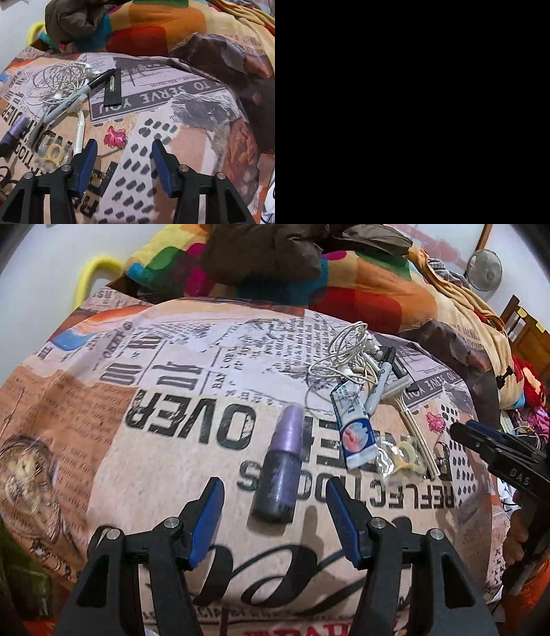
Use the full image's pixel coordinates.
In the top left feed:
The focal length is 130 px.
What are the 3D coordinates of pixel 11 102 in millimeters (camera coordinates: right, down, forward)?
(-316, -22, 218)

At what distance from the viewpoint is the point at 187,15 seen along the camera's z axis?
0.23 metres

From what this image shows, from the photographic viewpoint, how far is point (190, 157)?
5.06 inches

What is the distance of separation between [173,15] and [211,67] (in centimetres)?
14.9

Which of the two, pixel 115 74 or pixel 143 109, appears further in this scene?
pixel 115 74

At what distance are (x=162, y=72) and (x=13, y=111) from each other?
321 mm

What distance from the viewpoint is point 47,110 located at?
17.4cm

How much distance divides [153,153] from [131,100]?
0.08 meters

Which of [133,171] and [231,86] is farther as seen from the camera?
[231,86]

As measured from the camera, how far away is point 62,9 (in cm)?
19.7

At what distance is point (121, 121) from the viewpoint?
161 mm

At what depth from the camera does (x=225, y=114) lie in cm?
15.1

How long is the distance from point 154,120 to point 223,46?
0.21 meters

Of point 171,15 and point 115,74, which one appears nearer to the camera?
point 115,74

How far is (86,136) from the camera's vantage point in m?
0.15

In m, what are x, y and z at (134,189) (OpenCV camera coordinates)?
(-0.001, 0.077, 0.116)

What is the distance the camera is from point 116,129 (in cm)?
15.5
